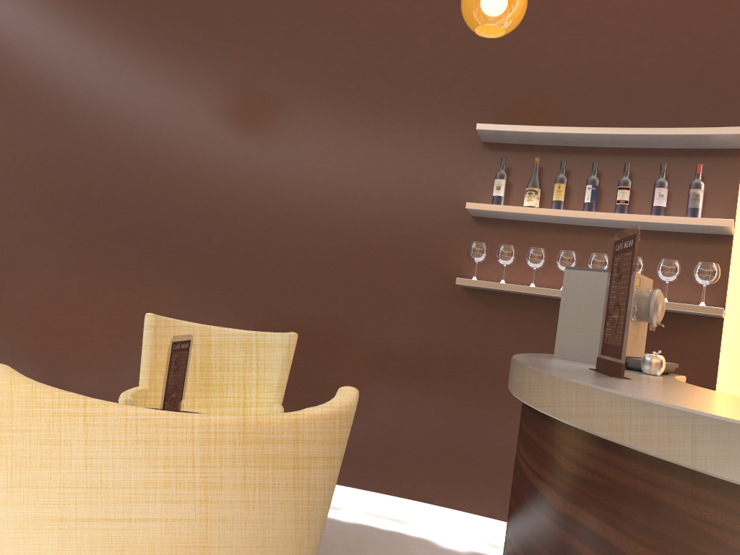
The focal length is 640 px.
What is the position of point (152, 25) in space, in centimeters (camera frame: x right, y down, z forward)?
(-138, -160, 406)

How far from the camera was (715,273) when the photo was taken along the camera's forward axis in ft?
10.2

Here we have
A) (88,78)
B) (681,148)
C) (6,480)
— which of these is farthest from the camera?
(88,78)

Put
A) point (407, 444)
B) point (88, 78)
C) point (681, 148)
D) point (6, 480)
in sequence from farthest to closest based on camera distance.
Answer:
point (88, 78) > point (407, 444) > point (681, 148) > point (6, 480)

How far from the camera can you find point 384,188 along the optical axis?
391 cm

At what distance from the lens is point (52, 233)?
3990 mm

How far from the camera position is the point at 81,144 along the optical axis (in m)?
4.02

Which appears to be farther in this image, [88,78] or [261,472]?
[88,78]

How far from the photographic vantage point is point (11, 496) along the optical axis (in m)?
1.04

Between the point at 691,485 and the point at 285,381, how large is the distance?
7.03 ft

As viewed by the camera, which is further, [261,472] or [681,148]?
[681,148]

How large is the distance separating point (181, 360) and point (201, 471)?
1161 mm

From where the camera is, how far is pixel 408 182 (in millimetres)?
3885

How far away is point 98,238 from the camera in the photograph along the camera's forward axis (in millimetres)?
4004

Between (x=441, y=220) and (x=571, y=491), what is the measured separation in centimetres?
251

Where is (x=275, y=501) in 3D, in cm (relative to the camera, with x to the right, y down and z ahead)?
(-17, 40, 115)

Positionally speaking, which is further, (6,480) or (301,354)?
(301,354)

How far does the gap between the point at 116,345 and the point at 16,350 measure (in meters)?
0.61

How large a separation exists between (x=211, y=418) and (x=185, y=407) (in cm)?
220

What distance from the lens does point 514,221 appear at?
12.1 ft

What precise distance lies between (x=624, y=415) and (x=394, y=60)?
10.4 ft

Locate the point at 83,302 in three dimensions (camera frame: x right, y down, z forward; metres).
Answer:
(-1.78, 0.16, 3.99)

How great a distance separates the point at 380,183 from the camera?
12.8 feet
